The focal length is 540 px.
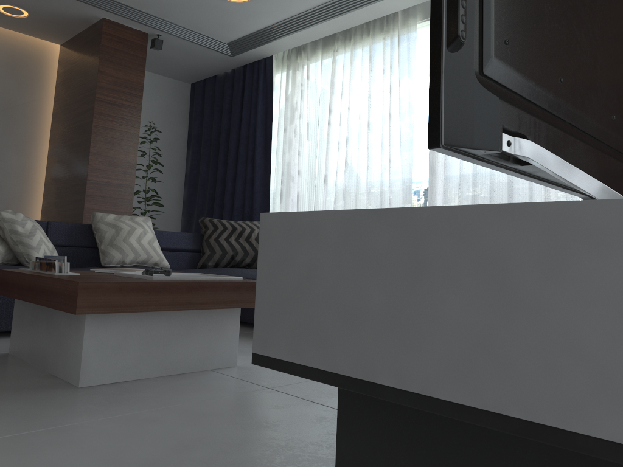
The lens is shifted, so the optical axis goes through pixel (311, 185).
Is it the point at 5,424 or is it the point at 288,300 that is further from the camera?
the point at 5,424

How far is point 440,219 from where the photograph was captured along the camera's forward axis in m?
0.54

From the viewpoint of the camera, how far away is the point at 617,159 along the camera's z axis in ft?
3.55

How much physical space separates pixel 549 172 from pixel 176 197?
6.14 metres

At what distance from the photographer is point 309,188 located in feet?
17.0

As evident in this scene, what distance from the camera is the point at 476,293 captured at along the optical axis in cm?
50

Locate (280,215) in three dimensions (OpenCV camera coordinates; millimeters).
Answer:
(-41, 40, 711)

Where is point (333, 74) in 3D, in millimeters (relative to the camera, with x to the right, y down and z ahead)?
(211, -1054, 5099)

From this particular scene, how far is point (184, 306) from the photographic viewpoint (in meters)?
1.89

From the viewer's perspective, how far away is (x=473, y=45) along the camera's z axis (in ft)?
2.30

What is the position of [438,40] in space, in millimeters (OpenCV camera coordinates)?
(163, -186, 689)

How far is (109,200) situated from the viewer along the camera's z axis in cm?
489

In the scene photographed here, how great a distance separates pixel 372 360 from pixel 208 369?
1.64 metres

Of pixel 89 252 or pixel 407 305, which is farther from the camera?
pixel 89 252

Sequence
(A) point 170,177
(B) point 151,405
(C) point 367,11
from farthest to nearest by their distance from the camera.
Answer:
(A) point 170,177
(C) point 367,11
(B) point 151,405

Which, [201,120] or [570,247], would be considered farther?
[201,120]

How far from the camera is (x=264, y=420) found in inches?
57.7

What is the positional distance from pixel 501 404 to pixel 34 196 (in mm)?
5884

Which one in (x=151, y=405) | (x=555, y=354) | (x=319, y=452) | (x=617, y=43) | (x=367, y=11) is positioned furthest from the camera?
(x=367, y=11)

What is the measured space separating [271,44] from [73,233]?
8.97 feet

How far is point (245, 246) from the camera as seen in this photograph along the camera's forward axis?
14.3 ft

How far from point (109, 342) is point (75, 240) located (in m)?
2.12

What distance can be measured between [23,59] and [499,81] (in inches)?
232
